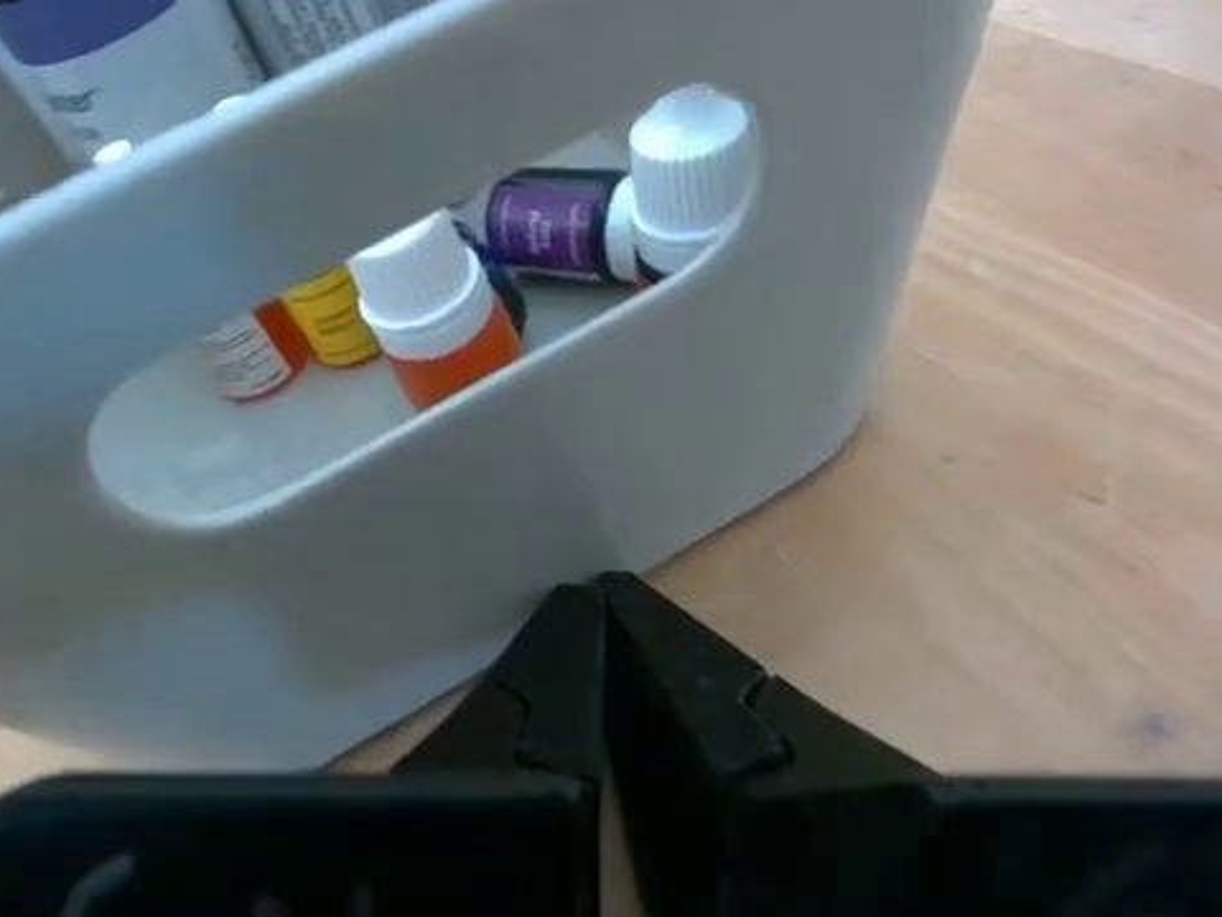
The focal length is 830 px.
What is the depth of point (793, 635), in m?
0.099
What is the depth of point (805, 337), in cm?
9.1
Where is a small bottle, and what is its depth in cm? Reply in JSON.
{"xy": [428, 304], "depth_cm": 11.5}
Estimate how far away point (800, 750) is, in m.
0.062
